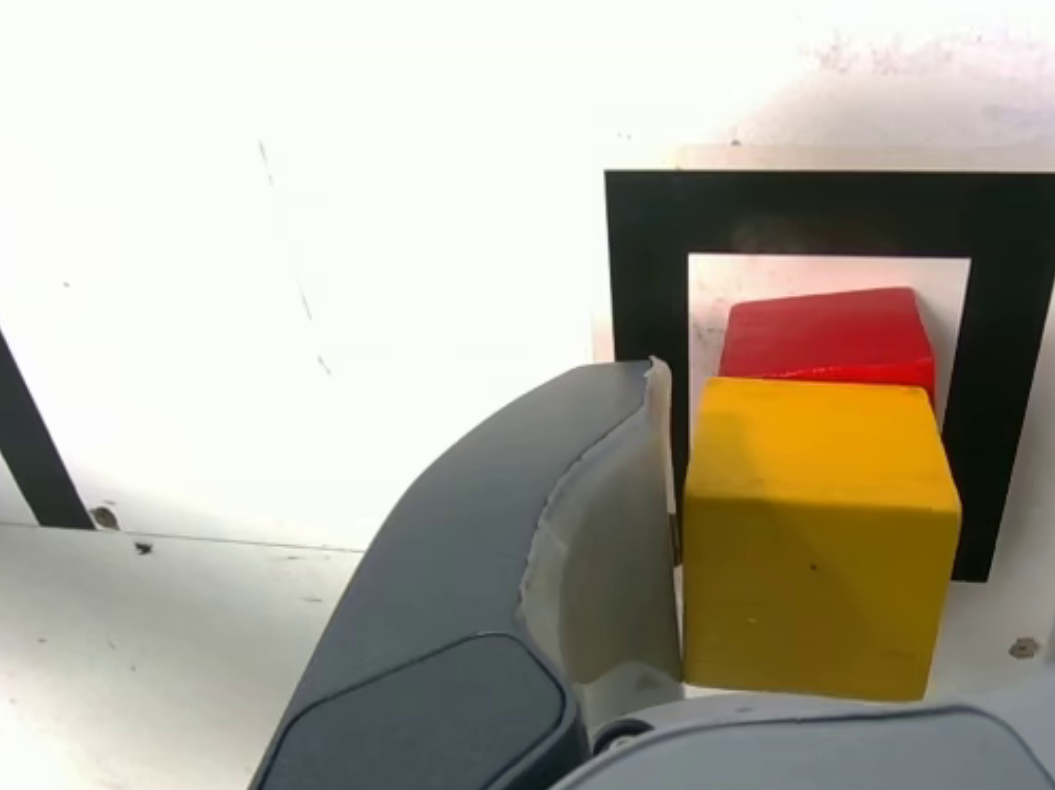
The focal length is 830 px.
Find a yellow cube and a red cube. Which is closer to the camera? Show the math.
Yellow cube: at (820, 534), depth ≈ 12.3 cm
Red cube: at (829, 337), depth ≈ 16.6 cm
Comparison: 12.3 < 16.6
Answer: yellow cube
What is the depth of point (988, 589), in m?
0.221
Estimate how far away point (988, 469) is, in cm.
20.3
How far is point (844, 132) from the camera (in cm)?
16.9
